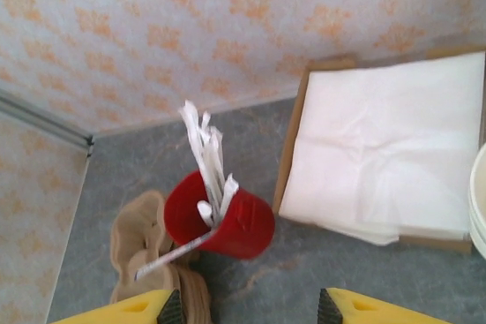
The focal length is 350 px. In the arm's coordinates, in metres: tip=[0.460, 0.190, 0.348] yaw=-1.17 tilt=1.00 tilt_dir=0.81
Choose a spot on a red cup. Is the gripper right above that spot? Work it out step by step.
Red cup: at (243, 236)
Where the gripper would land: (418, 321)
Gap right in the picture ≈ -0.167 m
Gap up in the picture ≈ 0.097 m
Picture right, in the arm's axes = (cos(yaw), sin(yaw)) = (cos(-1.17), sin(-1.17)) = (0.390, -0.921)
Picture up, in the arm's axes = (-sin(yaw), cos(yaw)) = (0.921, 0.390)
Move = gap right × picture right + gap up × picture up = -0.167 × (0.390, -0.921) + 0.097 × (0.921, 0.390) = (0.024, 0.192) m
New position = tip + move = (0.460, 0.190) + (0.024, 0.192) = (0.484, 0.382) m
Distance to move = √(0.024² + 0.192²) = 0.193 m
Lined up (within 0.02 m)? 0.193 ≥ 0.02, so no
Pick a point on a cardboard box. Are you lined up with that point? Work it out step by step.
Cardboard box: at (462, 246)
Where the gripper would land: (418, 321)
Gap right in the picture ≈ 0.054 m
Gap up in the picture ≈ 0.064 m
Picture right, in the arm's axes = (cos(yaw), sin(yaw)) = (cos(-1.17), sin(-1.17)) = (0.390, -0.921)
Picture up, in the arm's axes = (-sin(yaw), cos(yaw)) = (0.921, 0.390)
Move = gap right × picture right + gap up × picture up = 0.054 × (0.390, -0.921) + 0.064 × (0.921, 0.390) = (0.080, -0.025) m
New position = tip + move = (0.460, 0.190) + (0.080, -0.025) = (0.540, 0.165) m
Distance to move = √(0.080² + (-0.025)²) = 0.084 m
Lined up (within 0.02 m)? 0.084 ≥ 0.02, so no
